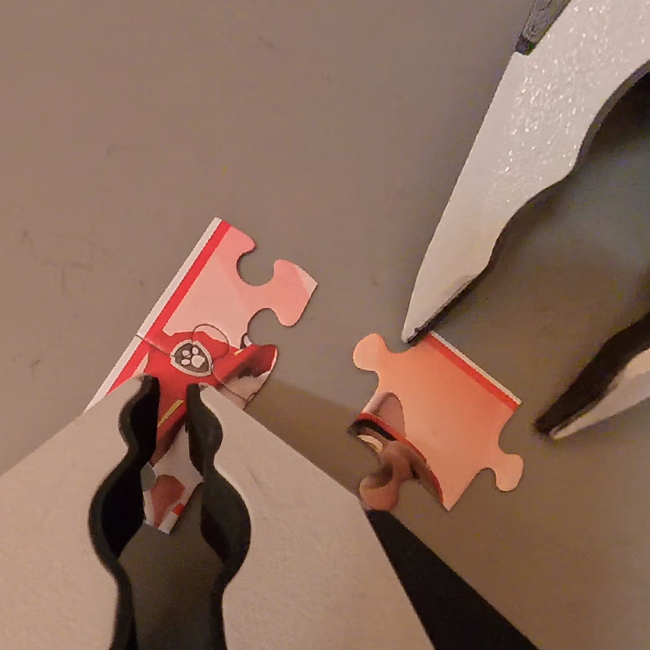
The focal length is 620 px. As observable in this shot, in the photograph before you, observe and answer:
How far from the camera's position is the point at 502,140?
0.15m

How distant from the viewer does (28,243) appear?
0.504 ft

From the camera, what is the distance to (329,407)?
16.4 cm

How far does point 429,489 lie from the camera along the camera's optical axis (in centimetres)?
16.4

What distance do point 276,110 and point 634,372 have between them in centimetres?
11.6

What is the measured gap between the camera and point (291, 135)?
0.19 metres

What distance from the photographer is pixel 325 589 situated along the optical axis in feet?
0.26

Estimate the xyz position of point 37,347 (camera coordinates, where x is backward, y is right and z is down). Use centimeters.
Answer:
(-14.4, -7.0, 0.5)

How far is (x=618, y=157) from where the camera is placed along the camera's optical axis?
231 mm

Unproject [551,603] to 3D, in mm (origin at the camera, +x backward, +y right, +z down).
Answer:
(-162, 55, 71)

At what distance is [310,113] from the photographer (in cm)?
19.9

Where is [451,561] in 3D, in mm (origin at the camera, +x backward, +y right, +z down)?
(-158, 31, 60)

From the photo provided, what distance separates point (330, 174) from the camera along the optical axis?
193mm
